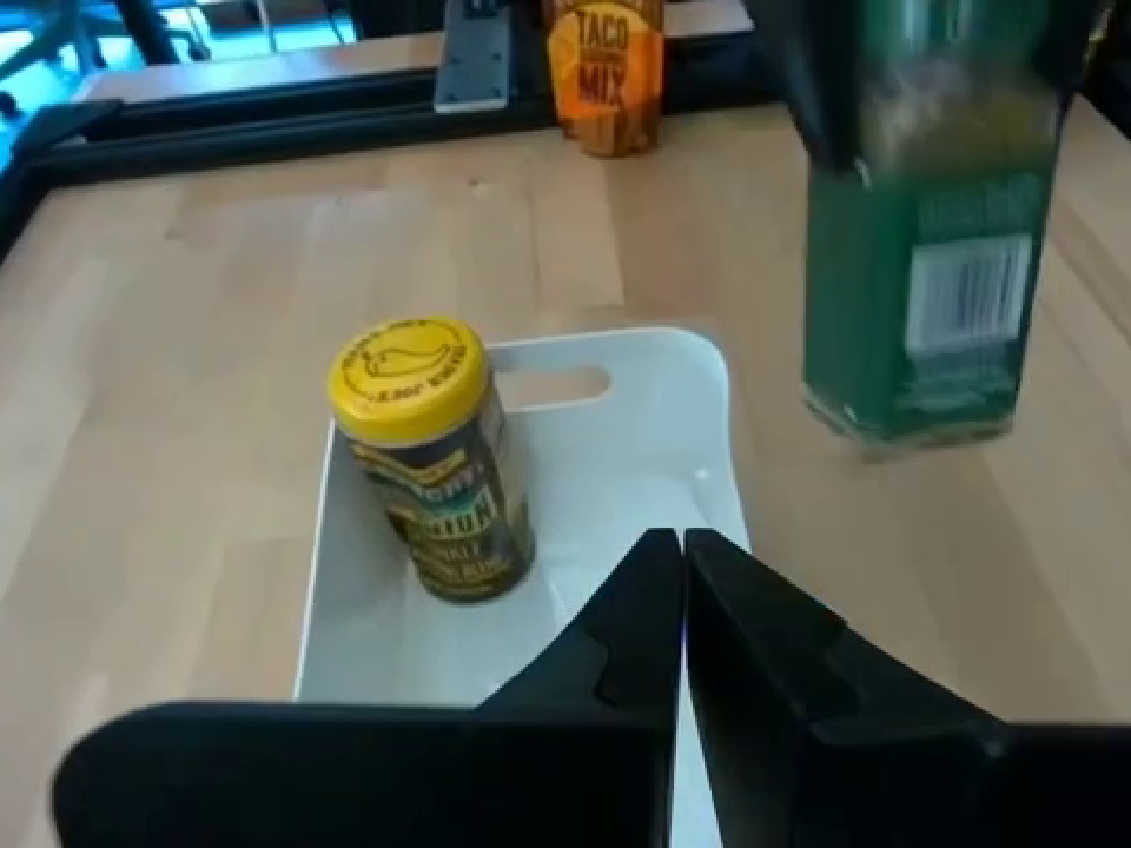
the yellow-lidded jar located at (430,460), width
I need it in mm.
43 mm.
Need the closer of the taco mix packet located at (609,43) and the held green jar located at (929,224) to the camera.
The held green jar.
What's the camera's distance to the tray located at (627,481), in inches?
12.9 in.
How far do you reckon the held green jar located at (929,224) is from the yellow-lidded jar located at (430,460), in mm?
147 mm.
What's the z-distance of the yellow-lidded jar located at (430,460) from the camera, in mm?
228 mm.
